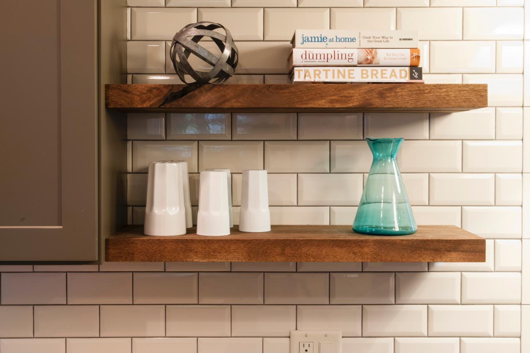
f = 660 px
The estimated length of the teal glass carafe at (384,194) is 0.2 meters.
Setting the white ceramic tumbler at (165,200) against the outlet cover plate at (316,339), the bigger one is the white ceramic tumbler.
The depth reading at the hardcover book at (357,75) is 1.3 meters.
